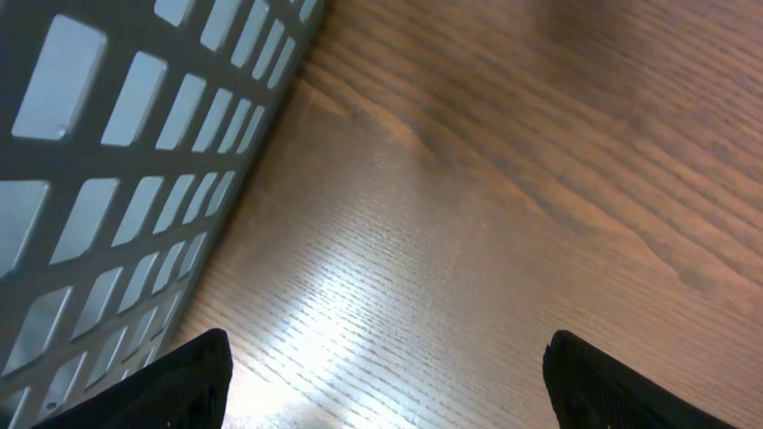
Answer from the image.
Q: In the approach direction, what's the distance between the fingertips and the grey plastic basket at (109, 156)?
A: To be level with the grey plastic basket at (109, 156), the gripper must still advance 0.029m.
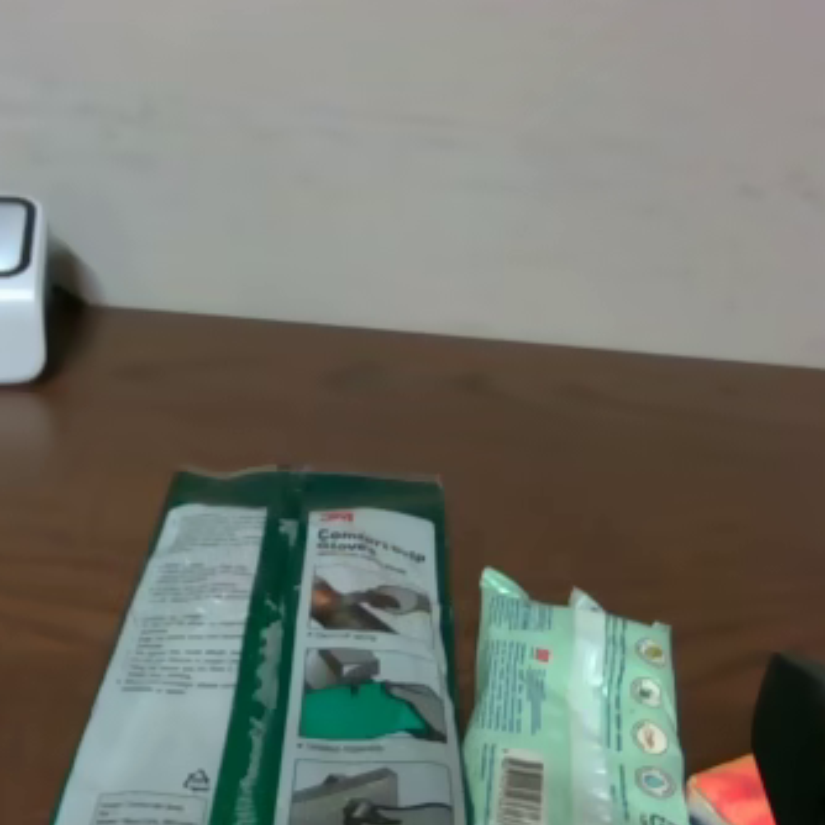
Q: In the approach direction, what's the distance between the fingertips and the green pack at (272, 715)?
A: To be level with the green pack at (272, 715), the gripper must still advance 0.142m.
